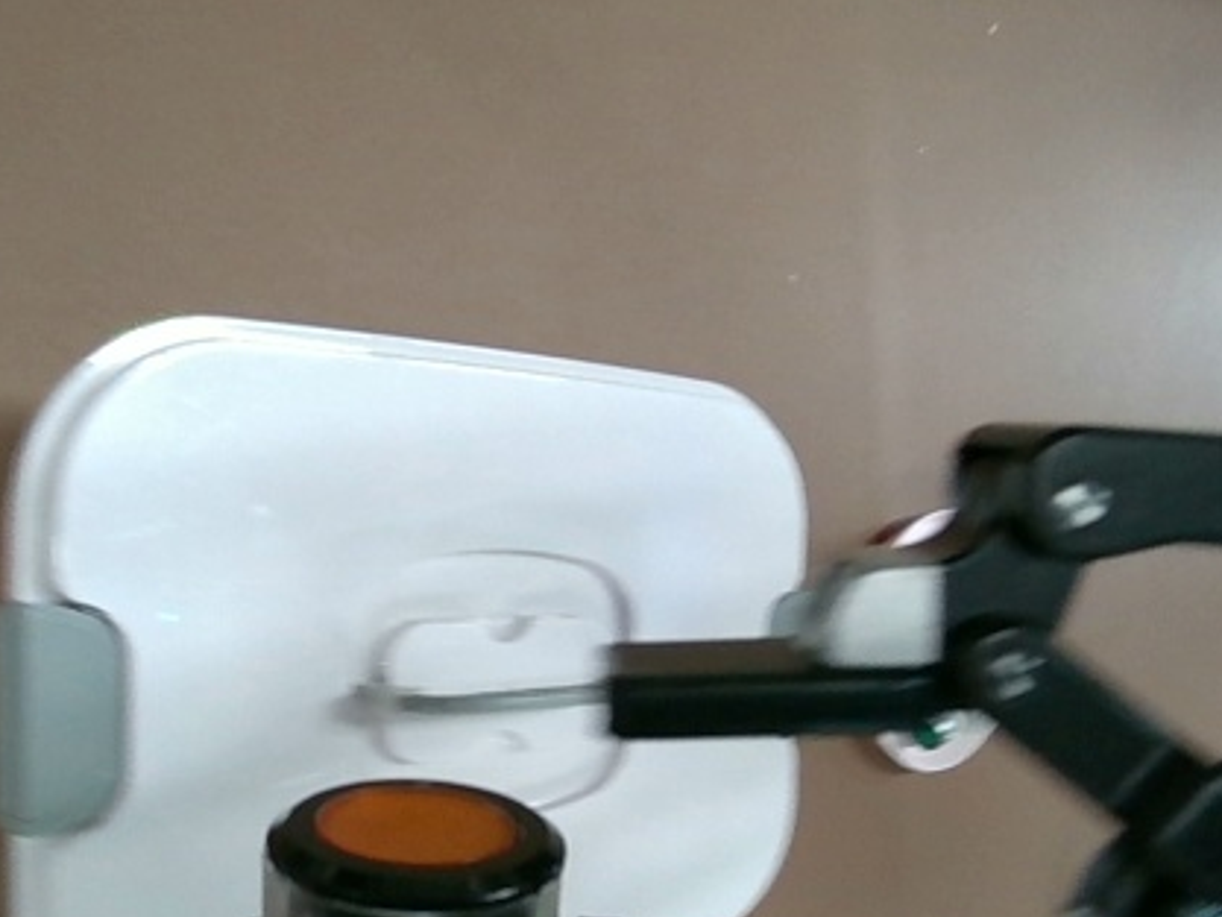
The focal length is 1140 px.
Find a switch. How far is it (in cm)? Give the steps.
Position in the image: (417, 874)
Edges: (264, 889), (557, 910)
Apparent span = √((557 − 264)² + (910 − 889)²) = 294 px
True span ≈ 3.3 cm
Distance from the camera = focal length × true span ÷ apparent span = 1140 × 3.3 ÷ 294 = 12.8 cm
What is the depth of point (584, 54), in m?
0.60
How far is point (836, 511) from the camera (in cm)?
74.2
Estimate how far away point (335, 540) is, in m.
0.38
